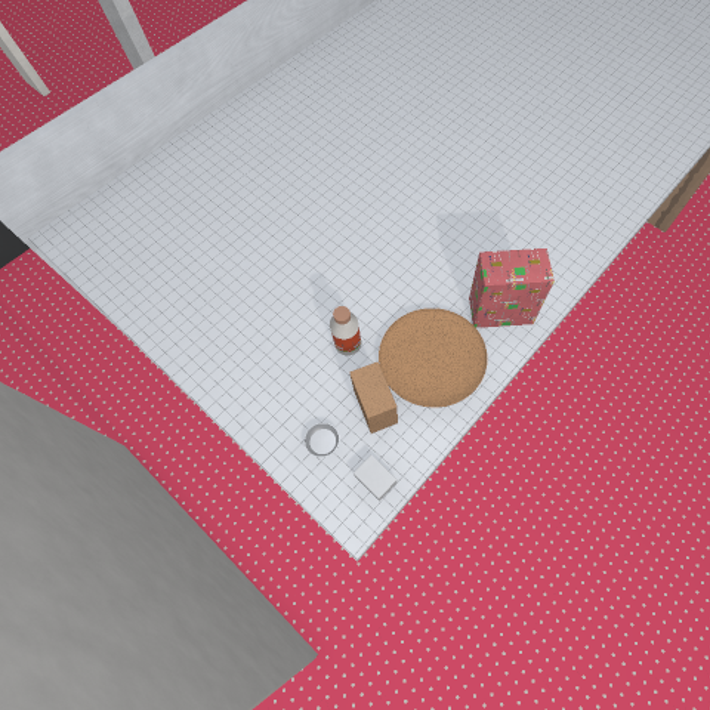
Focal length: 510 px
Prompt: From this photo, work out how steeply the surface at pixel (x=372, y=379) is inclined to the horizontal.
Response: 0°

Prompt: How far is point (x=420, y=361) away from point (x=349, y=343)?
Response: 141 mm

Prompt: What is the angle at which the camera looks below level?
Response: 65°

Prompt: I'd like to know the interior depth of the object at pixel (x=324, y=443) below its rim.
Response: 12 mm

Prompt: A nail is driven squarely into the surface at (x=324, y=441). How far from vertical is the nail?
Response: 0°

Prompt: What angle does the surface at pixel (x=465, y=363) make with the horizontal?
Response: 3°

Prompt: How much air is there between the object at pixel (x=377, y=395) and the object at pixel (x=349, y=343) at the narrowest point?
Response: 72 mm

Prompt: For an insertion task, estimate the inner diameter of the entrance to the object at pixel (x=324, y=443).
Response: 60 mm

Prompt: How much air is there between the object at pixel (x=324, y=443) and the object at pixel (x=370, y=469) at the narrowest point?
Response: 52 mm

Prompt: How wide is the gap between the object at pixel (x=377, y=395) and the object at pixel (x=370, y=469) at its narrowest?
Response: 43 mm

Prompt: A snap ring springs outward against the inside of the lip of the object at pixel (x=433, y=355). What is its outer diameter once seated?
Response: 204 mm

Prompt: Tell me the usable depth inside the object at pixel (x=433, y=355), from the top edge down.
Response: 18 mm

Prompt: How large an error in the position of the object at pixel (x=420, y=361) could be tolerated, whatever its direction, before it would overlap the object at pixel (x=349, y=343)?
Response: 38 mm

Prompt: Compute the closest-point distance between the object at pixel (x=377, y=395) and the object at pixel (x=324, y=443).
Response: 53 mm

